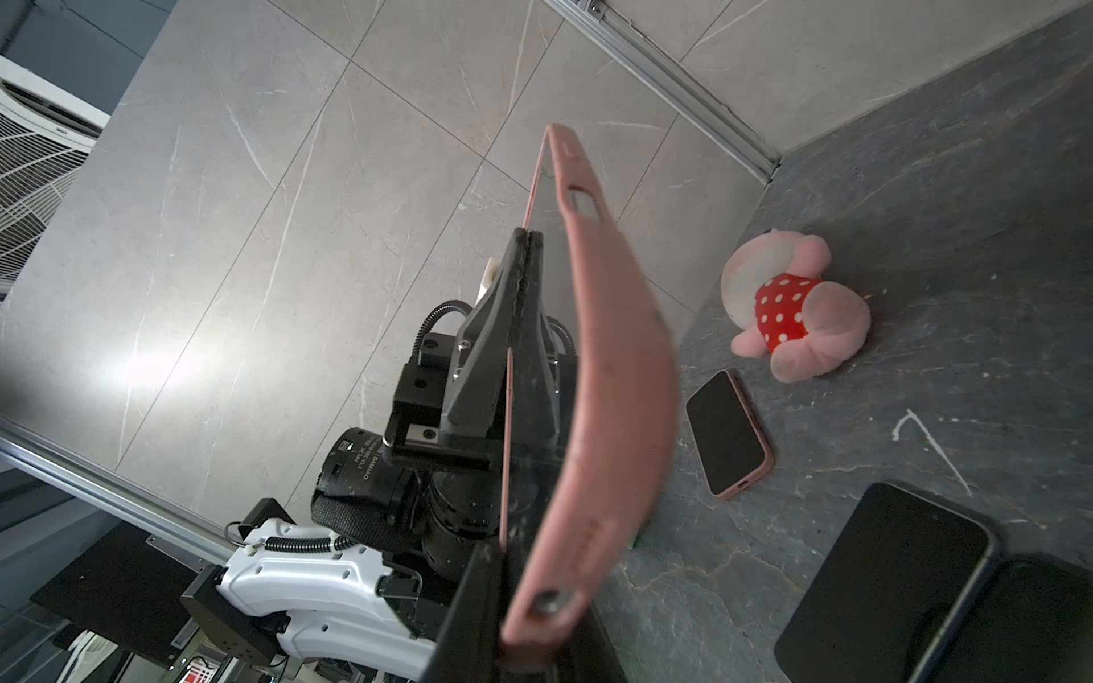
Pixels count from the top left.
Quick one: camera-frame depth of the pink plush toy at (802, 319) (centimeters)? Roughly 33.2 cm from the viewpoint.
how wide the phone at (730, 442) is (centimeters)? It measures about 7.3 cm.
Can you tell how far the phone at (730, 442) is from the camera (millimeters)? The camera is 410 mm from the phone at (730, 442).
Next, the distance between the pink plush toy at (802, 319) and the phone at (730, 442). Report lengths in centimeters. Approximately 14.4 cm.
